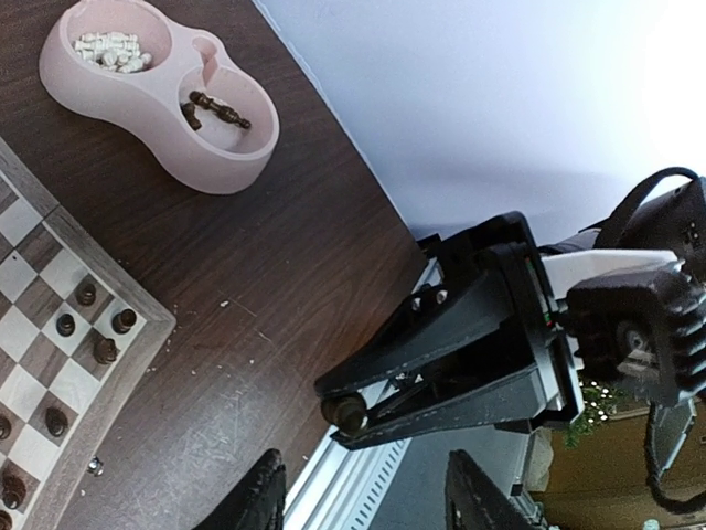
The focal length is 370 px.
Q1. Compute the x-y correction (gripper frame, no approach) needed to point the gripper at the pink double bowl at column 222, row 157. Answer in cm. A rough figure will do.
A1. 14 cm to the left, 5 cm up

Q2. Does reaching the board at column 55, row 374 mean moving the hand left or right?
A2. Left

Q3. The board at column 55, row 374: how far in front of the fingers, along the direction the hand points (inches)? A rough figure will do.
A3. 3 in

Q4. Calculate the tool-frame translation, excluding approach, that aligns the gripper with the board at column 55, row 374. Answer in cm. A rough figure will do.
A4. 22 cm to the left, 6 cm down

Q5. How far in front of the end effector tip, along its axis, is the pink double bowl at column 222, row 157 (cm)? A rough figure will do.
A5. 29 cm

